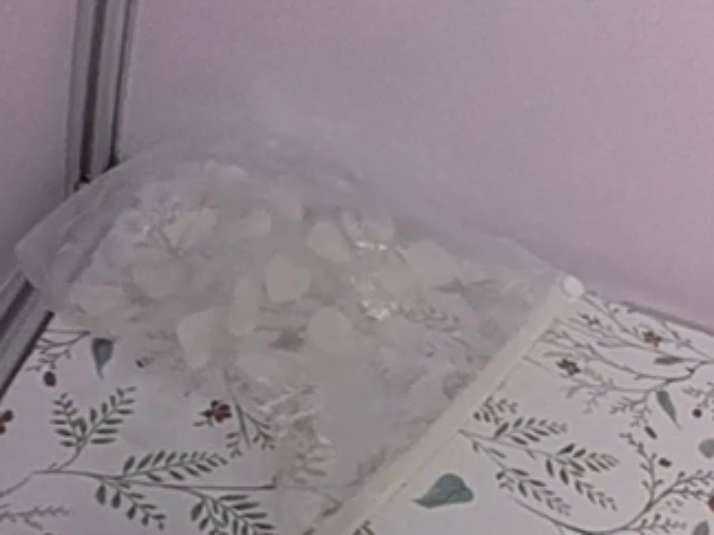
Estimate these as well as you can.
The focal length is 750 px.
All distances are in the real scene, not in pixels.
distance point (129, 425) to point (460, 520):
0.163 metres
point (480, 193) vs point (85, 284) nearer:
point (85, 284)
range to point (463, 47):
0.461 metres
direct distance point (354, 312)–point (681, 447):
0.217 metres
